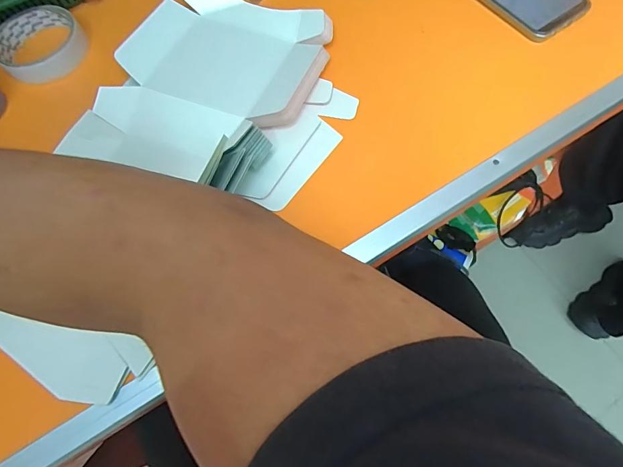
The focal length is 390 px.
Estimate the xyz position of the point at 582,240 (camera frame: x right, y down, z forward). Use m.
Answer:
(0.781, 0.018, 1.082)

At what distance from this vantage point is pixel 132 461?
59.9cm

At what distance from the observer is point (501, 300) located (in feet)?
3.440

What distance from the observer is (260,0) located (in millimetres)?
411

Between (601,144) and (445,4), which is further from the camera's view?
(601,144)

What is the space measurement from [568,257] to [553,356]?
0.273 m

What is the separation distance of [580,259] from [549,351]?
278 millimetres

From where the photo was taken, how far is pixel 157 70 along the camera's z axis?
1.201 feet

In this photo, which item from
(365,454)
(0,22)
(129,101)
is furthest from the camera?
(0,22)

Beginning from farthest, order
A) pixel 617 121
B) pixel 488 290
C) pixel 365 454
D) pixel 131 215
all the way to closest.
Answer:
pixel 488 290 > pixel 617 121 > pixel 131 215 > pixel 365 454

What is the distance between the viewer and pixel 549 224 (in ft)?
3.454

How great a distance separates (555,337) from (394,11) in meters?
1.008

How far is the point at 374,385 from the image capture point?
114 mm

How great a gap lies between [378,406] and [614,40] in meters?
0.446

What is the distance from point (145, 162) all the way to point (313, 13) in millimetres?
217

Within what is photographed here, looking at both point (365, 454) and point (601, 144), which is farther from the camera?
point (601, 144)

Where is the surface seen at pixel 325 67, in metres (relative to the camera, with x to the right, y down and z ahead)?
(0.015, -0.164, 0.366)

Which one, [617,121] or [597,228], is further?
[597,228]

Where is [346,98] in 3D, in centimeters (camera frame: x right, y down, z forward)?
(3.4, -13.0, 35.8)

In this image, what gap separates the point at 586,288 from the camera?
105.8cm

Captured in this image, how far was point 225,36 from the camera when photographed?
382mm

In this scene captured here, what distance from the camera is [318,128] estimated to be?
1.147ft

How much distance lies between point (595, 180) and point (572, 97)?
0.750 metres
